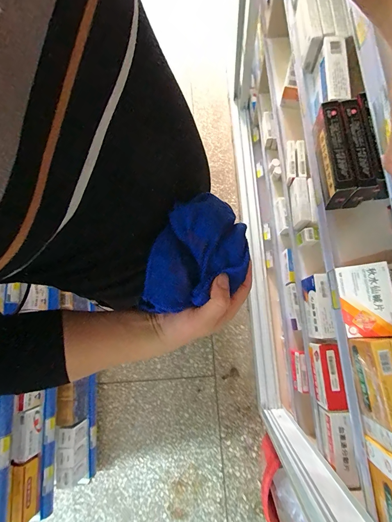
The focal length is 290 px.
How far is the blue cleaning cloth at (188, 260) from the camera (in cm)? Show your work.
Endpoints: (200, 194), (200, 307)
True span ≈ 12.2 cm
Span in the image = 307 - 194 = 113 px
Distance from the camera = focal length * true span / span in the image = 290 * 12.2 / 113 = 31.3 cm
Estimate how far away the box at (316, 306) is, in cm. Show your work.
Endpoints: (314, 274), (324, 339)
True span ≈ 15.2 cm
Span in the image = sqrt((324 - 314)^2 + (339 - 274)^2) = 66 px
Distance from the camera = focal length * true span / span in the image = 290 * 15.2 / 66 = 66.8 cm
